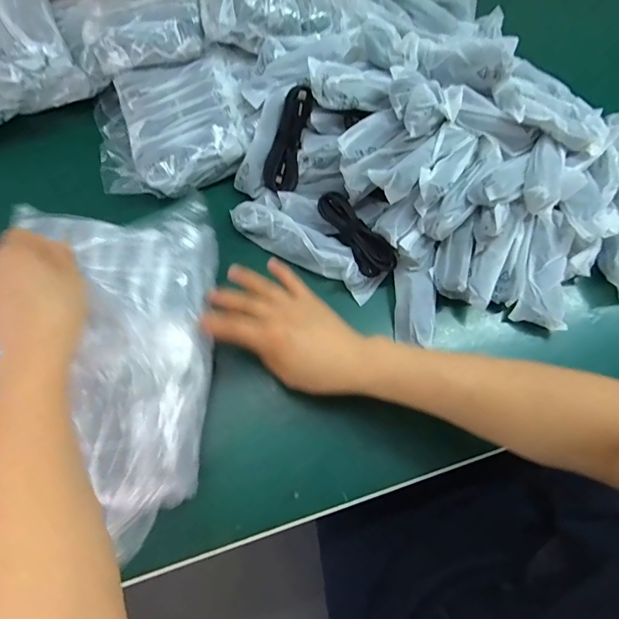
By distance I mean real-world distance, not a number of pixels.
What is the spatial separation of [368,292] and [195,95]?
0.300 m

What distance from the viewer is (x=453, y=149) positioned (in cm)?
44.5

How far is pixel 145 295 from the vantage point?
0.382 metres

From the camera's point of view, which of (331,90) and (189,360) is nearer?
(189,360)

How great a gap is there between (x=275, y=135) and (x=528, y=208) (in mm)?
283

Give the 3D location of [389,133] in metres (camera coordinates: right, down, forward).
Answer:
(0.084, -0.185, 0.439)

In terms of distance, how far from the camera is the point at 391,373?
35.0 cm

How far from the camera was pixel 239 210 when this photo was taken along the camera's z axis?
1.519 ft

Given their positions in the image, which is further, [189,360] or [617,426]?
[189,360]

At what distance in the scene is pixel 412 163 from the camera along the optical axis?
42.5 cm

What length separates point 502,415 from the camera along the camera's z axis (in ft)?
1.088

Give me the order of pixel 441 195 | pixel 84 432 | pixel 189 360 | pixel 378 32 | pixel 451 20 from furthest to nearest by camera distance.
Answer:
pixel 451 20 → pixel 378 32 → pixel 441 195 → pixel 189 360 → pixel 84 432

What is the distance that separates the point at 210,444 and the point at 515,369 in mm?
280

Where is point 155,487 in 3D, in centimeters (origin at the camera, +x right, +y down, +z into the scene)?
(-12.1, 14.0, 32.7)

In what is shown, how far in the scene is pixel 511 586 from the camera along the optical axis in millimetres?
339

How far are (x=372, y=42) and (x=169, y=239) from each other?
0.314 meters

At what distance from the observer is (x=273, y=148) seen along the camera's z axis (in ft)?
1.522

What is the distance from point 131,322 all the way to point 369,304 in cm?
25.3

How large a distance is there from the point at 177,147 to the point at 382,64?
9.89 inches

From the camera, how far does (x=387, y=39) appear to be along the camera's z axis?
0.468m

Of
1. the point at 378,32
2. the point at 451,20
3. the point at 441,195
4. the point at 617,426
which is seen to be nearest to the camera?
the point at 617,426

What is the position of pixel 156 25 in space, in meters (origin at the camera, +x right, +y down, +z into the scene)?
(-0.171, -0.318, 0.466)

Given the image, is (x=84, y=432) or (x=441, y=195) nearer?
(x=84, y=432)
